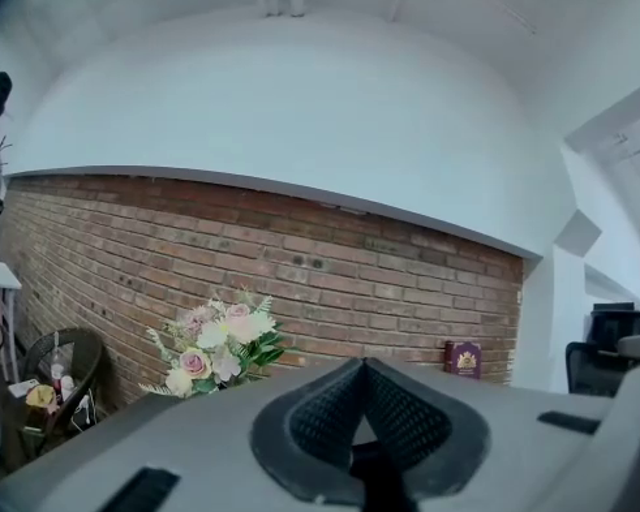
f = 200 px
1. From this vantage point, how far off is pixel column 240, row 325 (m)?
0.258 metres
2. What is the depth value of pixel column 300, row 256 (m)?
0.734 metres
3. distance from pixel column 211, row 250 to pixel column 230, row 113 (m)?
0.541 metres
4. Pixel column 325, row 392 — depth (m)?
0.076 metres
